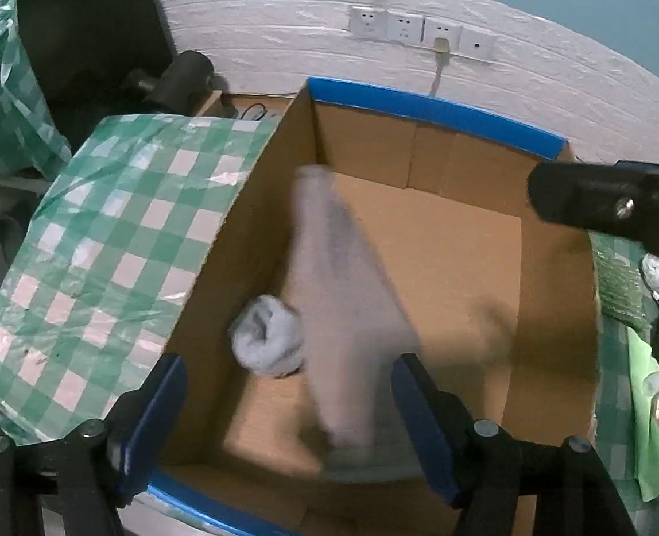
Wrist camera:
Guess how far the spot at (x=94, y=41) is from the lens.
The distance from the camera to the spot at (x=94, y=41) is 19.7 in.
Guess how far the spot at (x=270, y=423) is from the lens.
The distance from the camera to the spot at (x=270, y=423) is 9.5 in.
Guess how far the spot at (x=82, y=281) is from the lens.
The distance from the camera to the spot at (x=82, y=281) is 11.7 in.
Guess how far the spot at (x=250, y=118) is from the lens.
The distance from the camera to the spot at (x=250, y=118) is 35.7 in.
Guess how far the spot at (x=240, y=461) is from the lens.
The distance from the camera to the spot at (x=240, y=461) is 8.9 in.
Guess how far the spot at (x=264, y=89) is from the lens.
The distance from the camera to the spot at (x=264, y=89) is 34.9 in.
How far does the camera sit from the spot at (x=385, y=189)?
The range from the camera to the spot at (x=385, y=189) is 13.3 in.
